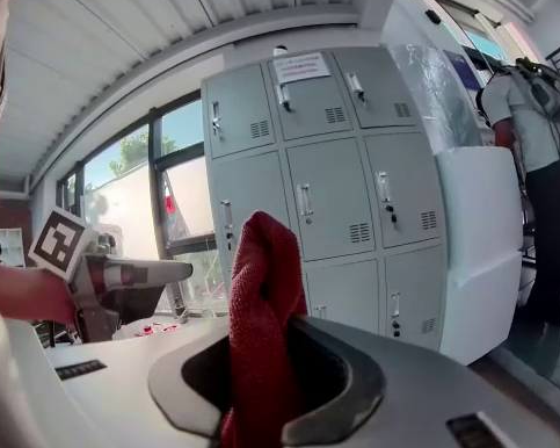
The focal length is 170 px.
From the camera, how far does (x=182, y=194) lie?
1.456 metres

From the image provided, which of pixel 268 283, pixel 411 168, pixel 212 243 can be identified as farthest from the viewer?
pixel 212 243

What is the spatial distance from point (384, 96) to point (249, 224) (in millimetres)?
831

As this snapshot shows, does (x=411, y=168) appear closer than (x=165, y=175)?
Yes

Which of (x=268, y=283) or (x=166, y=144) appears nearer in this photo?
(x=268, y=283)

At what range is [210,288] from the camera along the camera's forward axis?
1.395m

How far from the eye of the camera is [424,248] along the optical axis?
570 mm

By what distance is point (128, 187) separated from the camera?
155.6 cm

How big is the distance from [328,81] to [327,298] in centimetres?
86.0

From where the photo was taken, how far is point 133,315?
17.5cm

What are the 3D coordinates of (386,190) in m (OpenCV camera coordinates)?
(0.390, -0.121, 0.585)

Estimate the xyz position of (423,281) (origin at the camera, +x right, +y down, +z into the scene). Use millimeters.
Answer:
(572, 224, 570)

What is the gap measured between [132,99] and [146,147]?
0.532 meters

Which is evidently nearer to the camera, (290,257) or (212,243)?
(290,257)

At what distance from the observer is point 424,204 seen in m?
0.569

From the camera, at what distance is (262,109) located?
2.052ft

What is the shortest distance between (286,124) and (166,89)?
1.577m

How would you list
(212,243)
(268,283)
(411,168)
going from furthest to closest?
(212,243), (411,168), (268,283)

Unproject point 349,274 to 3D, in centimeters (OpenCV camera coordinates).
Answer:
(25.3, 18.2, 60.1)

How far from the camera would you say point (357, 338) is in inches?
2.77

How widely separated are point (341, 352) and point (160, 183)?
1.856m

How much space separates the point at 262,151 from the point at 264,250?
1.952ft

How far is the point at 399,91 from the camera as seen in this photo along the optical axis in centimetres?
56.8
